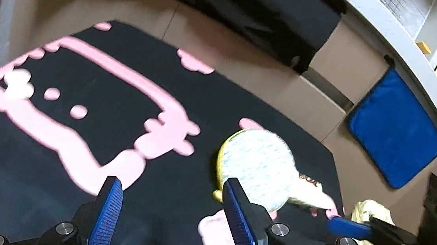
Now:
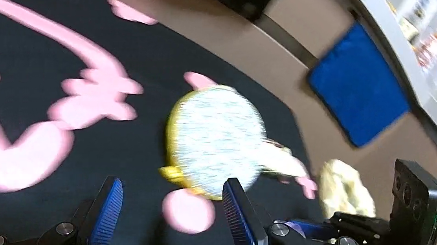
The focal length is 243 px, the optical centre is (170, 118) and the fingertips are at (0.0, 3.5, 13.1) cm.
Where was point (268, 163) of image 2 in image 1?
[299, 196]
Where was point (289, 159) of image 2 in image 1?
[320, 194]
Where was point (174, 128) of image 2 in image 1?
[221, 160]
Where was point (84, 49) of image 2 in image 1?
[155, 94]
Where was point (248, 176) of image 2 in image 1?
[274, 202]
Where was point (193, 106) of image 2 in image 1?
[237, 142]
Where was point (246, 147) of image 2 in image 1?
[280, 180]
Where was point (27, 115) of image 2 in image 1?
[111, 144]
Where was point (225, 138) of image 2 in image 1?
[262, 171]
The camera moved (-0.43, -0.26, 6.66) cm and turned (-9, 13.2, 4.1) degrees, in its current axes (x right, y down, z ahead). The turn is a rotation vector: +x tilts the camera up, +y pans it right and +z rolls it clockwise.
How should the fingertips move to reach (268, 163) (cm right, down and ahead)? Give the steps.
Match in image 1: (299, 196)
Lens distortion: too large to triangulate
Estimated depth ≈ 26.3 cm
Right of the camera ≈ 11.3 cm
Down from the camera ≈ 5.2 cm
From the fingertips = (right, down, depth) - fingertips = (11.3, 5.2, 26.3) - (0.0, 3.5, 13.1) = (11.3, 1.7, 13.2) cm
If I closed now, would that point be between the fingertips? no
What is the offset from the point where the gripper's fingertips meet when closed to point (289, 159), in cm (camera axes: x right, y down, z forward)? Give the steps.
Match in image 1: (320, 194)
Lens distortion: too large to triangulate
Estimated depth ≈ 28.0 cm
Right of the camera ≈ 15.1 cm
Down from the camera ≈ 5.2 cm
From the fingertips = (right, down, depth) - fingertips = (15.1, 5.2, 28.0) - (0.0, 3.5, 13.1) = (15.1, 1.7, 14.9) cm
If I closed now, would that point be between the fingertips? no
